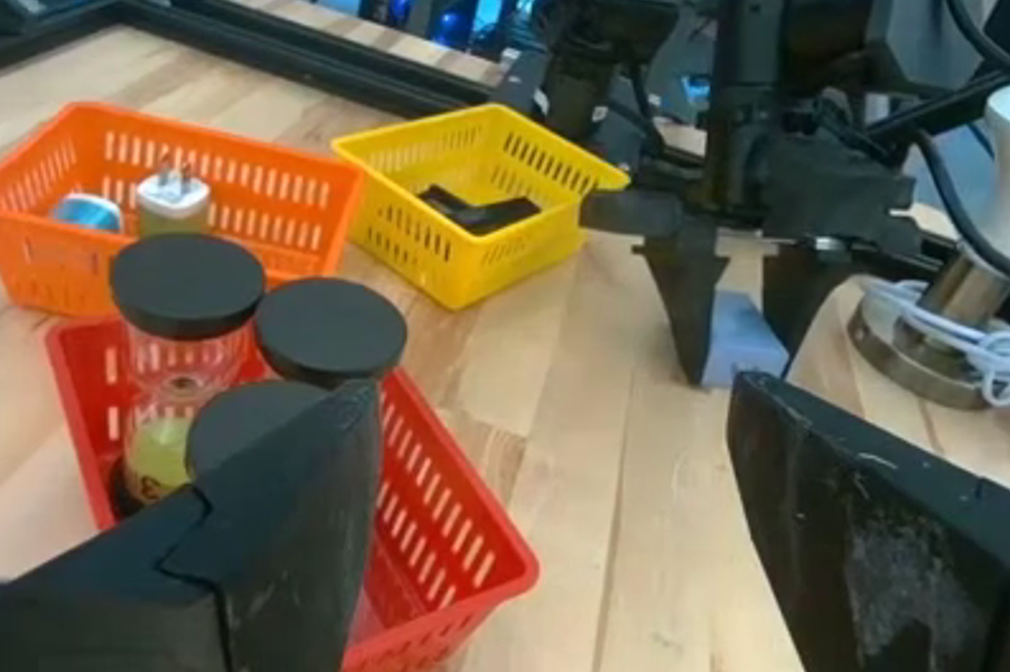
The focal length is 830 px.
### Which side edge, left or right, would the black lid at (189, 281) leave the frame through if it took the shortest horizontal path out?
left

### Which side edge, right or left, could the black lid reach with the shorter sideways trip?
left

